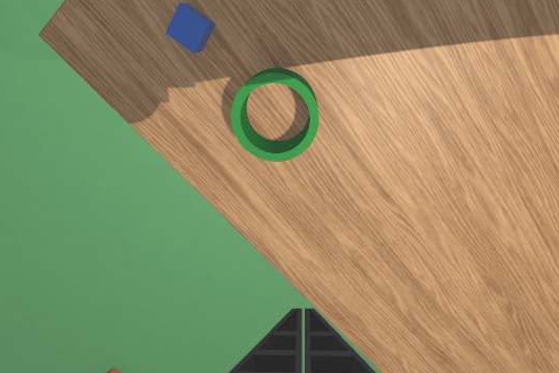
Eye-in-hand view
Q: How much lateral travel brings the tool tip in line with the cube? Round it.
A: Left by 5 inches.
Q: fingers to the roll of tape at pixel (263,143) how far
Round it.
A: Roughly 13 inches.
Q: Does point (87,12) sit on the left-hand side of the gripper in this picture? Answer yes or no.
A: Yes.
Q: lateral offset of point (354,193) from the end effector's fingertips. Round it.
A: Right by 3 inches.
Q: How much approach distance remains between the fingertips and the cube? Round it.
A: Roughly 12 inches.
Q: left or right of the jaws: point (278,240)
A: Left.
